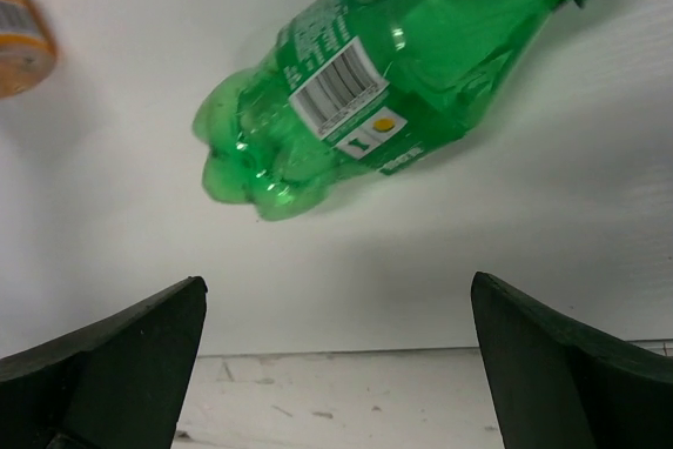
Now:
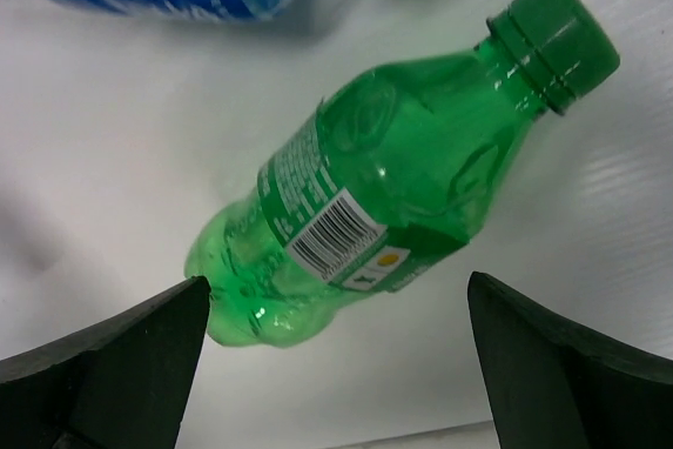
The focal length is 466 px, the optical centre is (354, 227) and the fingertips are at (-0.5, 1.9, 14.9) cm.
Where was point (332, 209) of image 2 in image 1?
[341, 58]
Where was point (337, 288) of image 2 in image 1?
[331, 149]
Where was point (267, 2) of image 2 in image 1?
out of view
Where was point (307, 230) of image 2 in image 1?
[313, 79]
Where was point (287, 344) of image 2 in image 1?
[277, 217]
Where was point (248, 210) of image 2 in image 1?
[262, 66]
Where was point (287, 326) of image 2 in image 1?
[278, 191]
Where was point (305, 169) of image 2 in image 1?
[324, 19]
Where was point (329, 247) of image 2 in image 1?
[330, 97]
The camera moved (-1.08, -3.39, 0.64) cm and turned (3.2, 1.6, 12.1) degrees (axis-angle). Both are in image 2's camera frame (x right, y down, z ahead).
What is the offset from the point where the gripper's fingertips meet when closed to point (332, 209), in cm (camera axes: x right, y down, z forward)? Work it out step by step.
Match in image 1: (341, 58)
Lens distortion: small
Without the rotation = (341, 58) rotated by (-3.2, -1.6, -12.1) degrees = (297, 94)
Parallax in y = 94 - 209 = -115 px
Pixels from centre = 94 - 227 = -133 px
Depth = (focal length * move down - pixels from centre * move ahead) / parallax = (466 * (-3.39) - (-133) * 0.64) / (-115) = (-1579.74 - (-85.12)) / (-115) = -1494.62 / (-115) = 13.0 cm
Right of the camera = (x - centre x) * depth / focal length = (332 - 354) * 13.0 / 466 = -0.6 cm
Down from the camera = (y - centre y) * depth / focal length = (209 - 227) * 13.0 / 466 = -0.5 cm
From the fingertips = (right, down, depth) - fingertips = (-0.6, -0.5, 13.0) - (-0.5, 1.9, 14.9) = (-0.1, -2.4, -1.9) cm
Between the fingers? no
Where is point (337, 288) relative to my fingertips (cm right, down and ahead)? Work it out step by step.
Match in image 1: (331, 149)
Lens distortion: small
Without the rotation = (331, 149) rotated by (-3.2, -1.6, -12.1) degrees = (305, 183)
Parallax in y = 183 - 288 = -105 px
Pixels from centre = 183 - 227 = -44 px
Depth = (focal length * move down - pixels from centre * move ahead) / parallax = (466 * (-3.39) - (-44) * 0.64) / (-105) = (-1579.74 - (-28.16)) / (-105) = -1551.58 / (-105) = 14.8 cm
Right of the camera = (x - centre x) * depth / focal length = (337 - 354) * 14.8 / 466 = -0.5 cm
Down from the camera = (y - centre y) * depth / focal length = (288 - 227) * 14.8 / 466 = 1.9 cm
From the fingertips = (right, down, depth) - fingertips = (-0.5, 1.9, 14.8) - (-0.5, 1.9, 14.9) = (0.0, 0.0, -0.1) cm
Between the fingers? yes
